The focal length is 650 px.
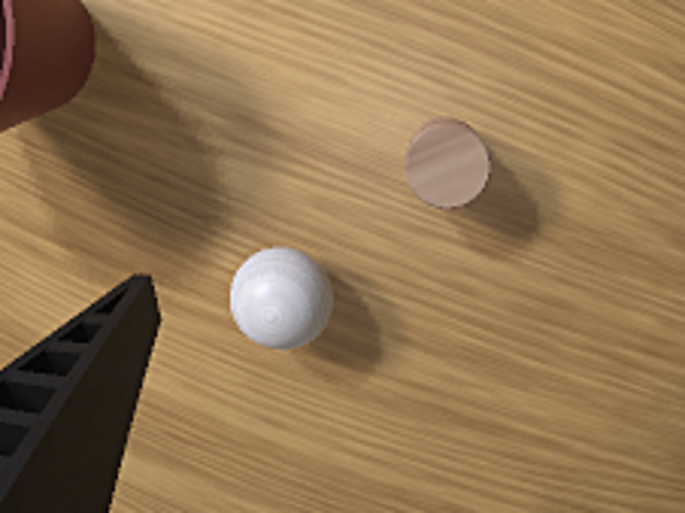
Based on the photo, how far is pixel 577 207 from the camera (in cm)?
24.7

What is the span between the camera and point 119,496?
316mm

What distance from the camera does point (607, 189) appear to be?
24.3 cm

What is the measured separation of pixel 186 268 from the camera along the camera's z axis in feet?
0.900

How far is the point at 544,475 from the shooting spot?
11.11 inches

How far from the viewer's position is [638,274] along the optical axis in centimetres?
25.1

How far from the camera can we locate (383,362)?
27.5cm
